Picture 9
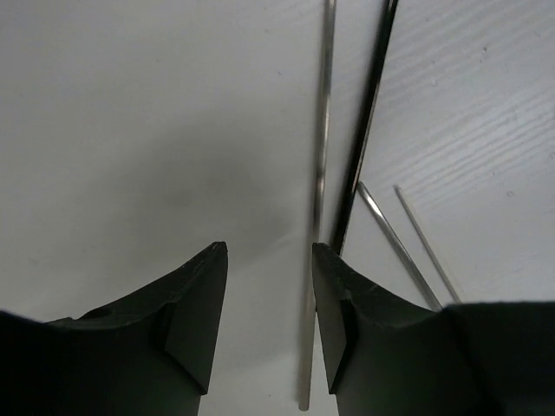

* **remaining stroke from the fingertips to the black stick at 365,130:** 4 cm
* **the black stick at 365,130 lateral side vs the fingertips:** Right
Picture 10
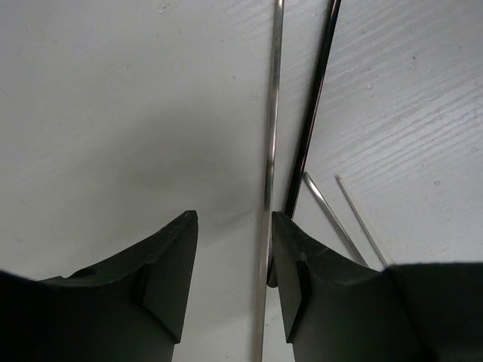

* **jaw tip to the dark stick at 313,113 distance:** 7 cm
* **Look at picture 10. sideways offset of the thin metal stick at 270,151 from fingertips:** Right 2 cm
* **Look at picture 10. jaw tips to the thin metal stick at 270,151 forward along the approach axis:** 3 cm
